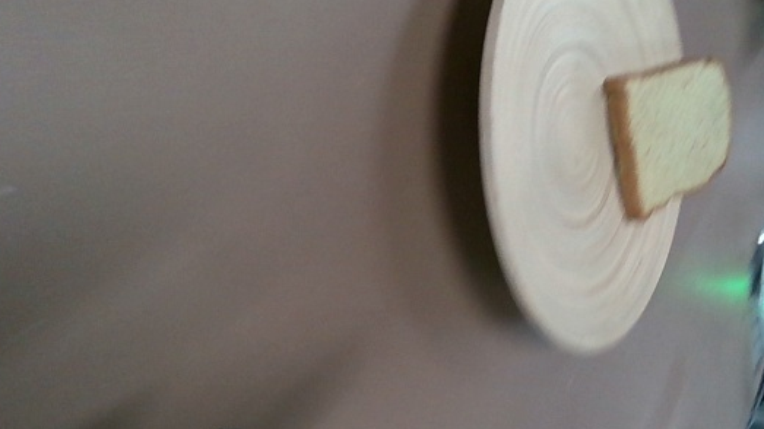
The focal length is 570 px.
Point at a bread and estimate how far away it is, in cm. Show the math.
Position in the image: (671, 108)
Edge pixels: (662, 65), (683, 193)
Apparent size = sqrt((683 - 662)^2 + (193 - 65)^2) = 130 px
True size ≈ 10.9 cm
Distance = focal length * true size / apparent size = 570 * 10.9 / 130 = 47.8 cm
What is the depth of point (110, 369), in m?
0.186
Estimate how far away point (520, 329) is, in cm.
38.3
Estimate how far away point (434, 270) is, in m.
0.311
